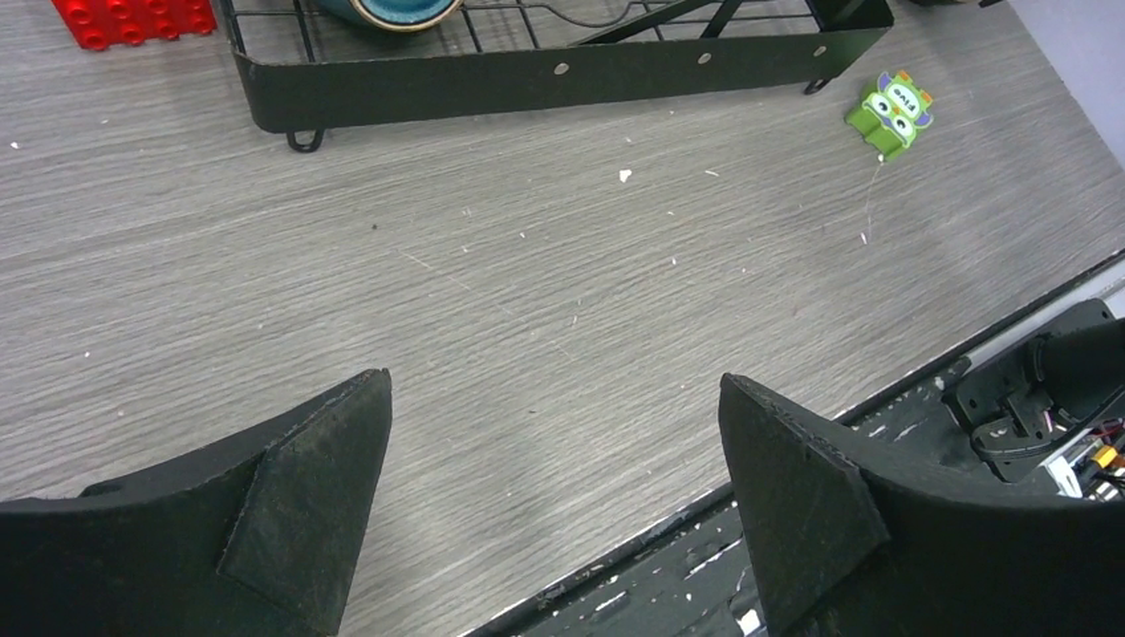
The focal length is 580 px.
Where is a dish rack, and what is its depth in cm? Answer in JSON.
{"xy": [518, 53], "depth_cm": 27.9}
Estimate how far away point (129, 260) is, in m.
0.260
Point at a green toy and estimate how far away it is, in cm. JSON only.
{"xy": [888, 116], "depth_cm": 42.9}
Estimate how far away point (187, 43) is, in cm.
30.1
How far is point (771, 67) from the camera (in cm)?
37.3
